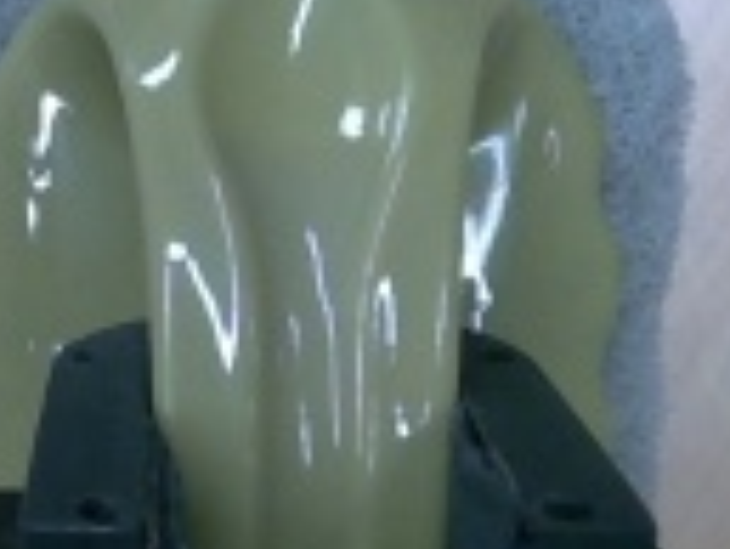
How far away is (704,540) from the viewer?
0.255 metres

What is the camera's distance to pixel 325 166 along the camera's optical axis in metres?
0.089

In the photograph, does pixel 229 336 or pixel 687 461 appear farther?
pixel 687 461

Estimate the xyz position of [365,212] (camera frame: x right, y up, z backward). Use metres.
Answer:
(0.000, 0.004, -0.088)

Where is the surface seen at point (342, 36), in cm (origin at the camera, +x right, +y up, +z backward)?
(-0.2, 1.7, -9.0)

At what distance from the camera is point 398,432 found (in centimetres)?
8.7

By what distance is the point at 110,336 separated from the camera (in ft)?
0.326

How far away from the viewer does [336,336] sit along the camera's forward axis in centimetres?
8.7

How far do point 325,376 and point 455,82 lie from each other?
0.90 inches

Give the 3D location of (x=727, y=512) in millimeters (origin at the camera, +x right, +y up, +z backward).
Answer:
(70, -48, -256)

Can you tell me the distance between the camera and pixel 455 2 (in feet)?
0.307

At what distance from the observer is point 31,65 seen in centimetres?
9.9

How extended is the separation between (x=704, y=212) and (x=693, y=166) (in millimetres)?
10

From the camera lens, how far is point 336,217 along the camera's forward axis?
0.088 meters

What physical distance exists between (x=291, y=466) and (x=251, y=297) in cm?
1.2

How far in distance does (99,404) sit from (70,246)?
21 mm

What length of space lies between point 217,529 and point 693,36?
22.6 cm

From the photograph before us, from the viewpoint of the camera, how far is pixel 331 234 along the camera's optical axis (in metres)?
0.088
